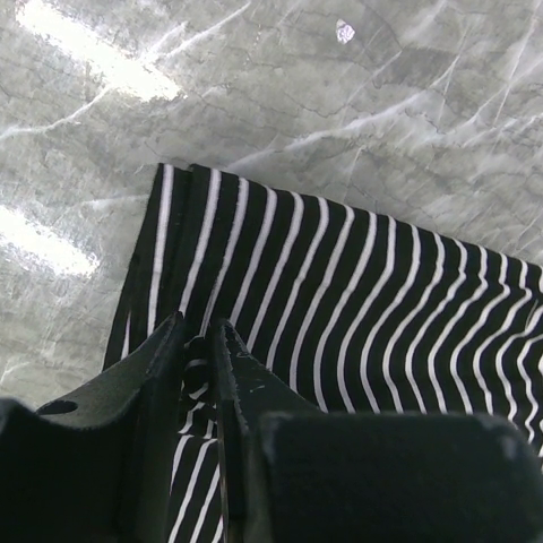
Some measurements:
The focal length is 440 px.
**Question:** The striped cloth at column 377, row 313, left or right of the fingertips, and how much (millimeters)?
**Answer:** Right 69 mm

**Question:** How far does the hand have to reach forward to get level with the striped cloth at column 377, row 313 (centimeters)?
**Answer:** About 1.8 cm

